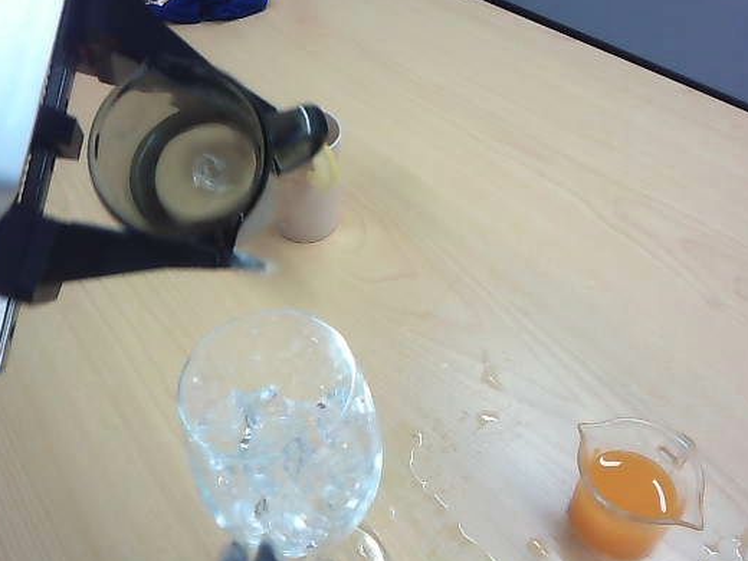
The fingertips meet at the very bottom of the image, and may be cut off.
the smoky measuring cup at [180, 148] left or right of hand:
left
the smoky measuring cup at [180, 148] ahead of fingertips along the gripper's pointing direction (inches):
6.2
